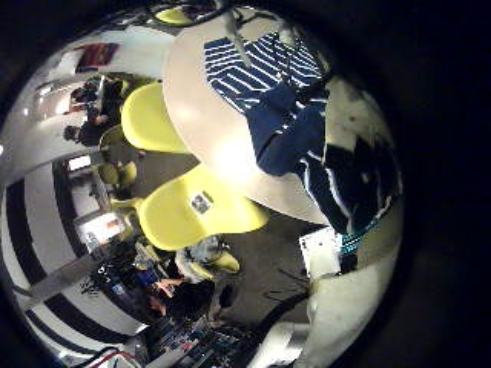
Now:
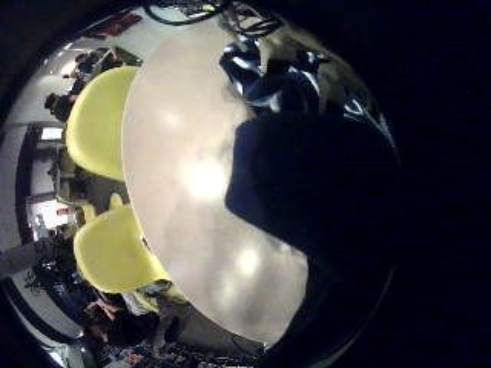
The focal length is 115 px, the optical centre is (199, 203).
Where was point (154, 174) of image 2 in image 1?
[193, 127]
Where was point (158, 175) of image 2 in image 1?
[195, 126]
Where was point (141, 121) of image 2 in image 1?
[180, 111]
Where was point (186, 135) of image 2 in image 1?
[200, 109]
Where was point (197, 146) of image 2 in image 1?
[205, 110]
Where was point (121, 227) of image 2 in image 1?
[174, 197]
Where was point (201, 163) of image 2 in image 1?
[208, 115]
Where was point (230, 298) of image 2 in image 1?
[239, 164]
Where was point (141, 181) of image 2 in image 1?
[188, 132]
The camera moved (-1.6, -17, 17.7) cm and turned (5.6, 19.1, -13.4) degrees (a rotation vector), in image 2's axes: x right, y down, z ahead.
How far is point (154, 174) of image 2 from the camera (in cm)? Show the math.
In image 1: (193, 127)
Lens distortion: too large to triangulate
Depth by eye ≈ 12.5 cm
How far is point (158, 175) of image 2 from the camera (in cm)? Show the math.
In image 1: (195, 126)
Lens distortion: too large to triangulate
Depth by eye ≈ 12.3 cm
